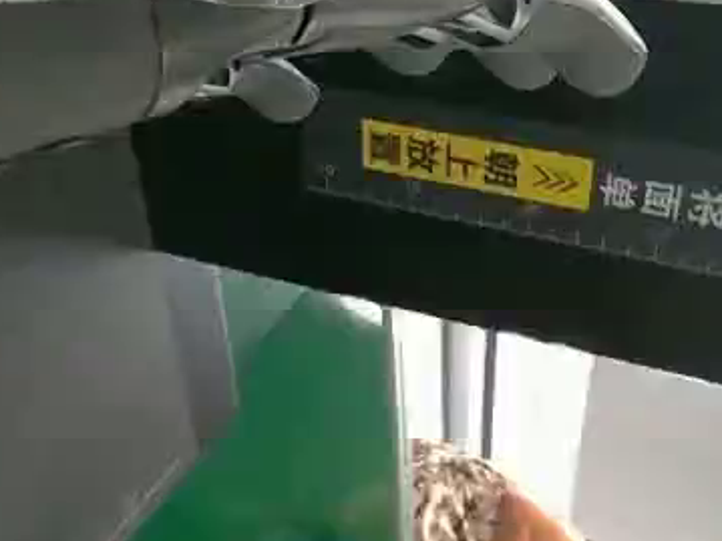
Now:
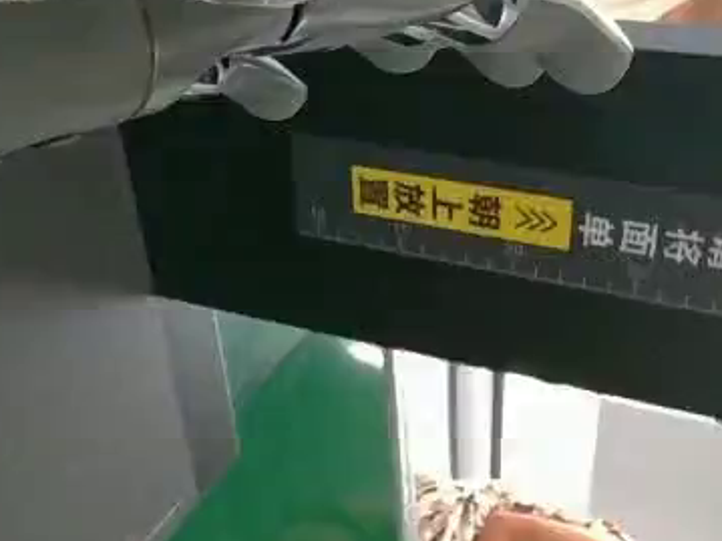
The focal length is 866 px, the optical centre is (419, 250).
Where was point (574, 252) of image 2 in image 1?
[593, 212]
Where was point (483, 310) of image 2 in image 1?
[497, 272]
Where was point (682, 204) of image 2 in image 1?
[708, 165]
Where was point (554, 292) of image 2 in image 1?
[572, 256]
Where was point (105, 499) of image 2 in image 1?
[104, 458]
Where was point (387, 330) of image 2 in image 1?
[398, 293]
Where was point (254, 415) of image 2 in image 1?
[253, 372]
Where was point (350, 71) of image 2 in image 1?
hidden
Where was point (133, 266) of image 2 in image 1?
[133, 220]
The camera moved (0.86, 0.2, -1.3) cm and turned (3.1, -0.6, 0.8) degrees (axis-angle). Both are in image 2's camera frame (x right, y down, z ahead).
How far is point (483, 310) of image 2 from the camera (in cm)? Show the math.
Same point in image 1: (497, 272)
Lens distortion: small
With the camera's turn undone = (497, 272) rotated by (-3.1, 0.6, -0.8) degrees = (507, 318)
Disparity in x = 507 − 483 = 24 px
Pixels from centre = 507 − 419 = 88 px
Depth = (focal length × move right − pixels from centre × move ahead) / disparity = (866 × 0.86 − 88 × (-1.3)) / 24 = (744.76 − (-114.4)) / 24 = 859.16 / 24 = 35.8 cm
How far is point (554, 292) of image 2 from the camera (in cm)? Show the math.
Same point in image 1: (572, 256)
Lens distortion: small
With the camera's turn undone = (572, 256) rotated by (-3.1, 0.6, -0.8) degrees = (582, 301)
Disparity in x = 582 − 554 = 28 px
Pixels from centre = 582 − 419 = 163 px
Depth = (focal length × move right − pixels from centre × move ahead) / disparity = (866 × 0.86 − 163 × (-1.3)) / 28 = (744.76 − (-211.9)) / 28 = 956.66 / 28 = 34.2 cm
